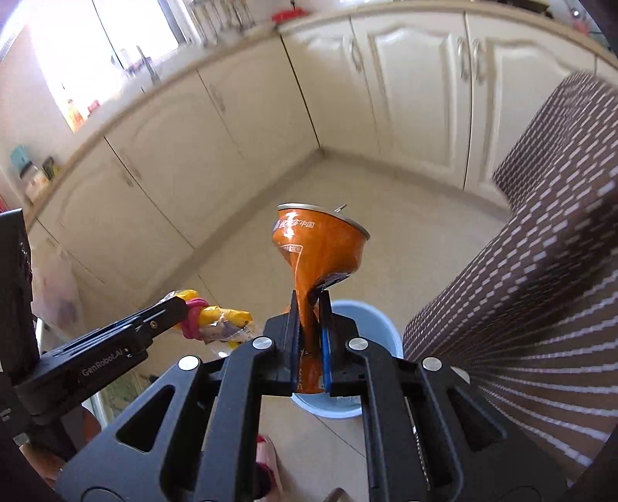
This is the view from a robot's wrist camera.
Where in the image can you see the crushed orange can?
=> (317, 247)
Work out how far the blue bin at pixel (381, 320) is from point (288, 120). Tell me briefly.
=> It's about 0.987 m.
